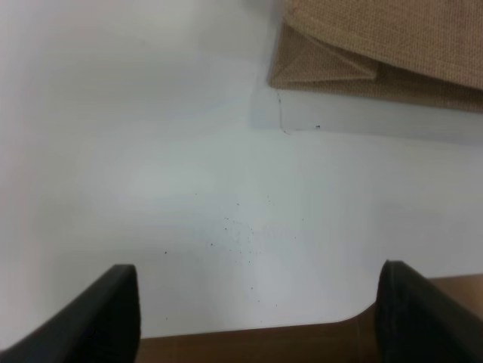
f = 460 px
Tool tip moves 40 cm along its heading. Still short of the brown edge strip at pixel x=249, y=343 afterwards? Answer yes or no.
no
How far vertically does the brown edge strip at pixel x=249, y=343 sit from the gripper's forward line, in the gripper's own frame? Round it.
down: 15 cm
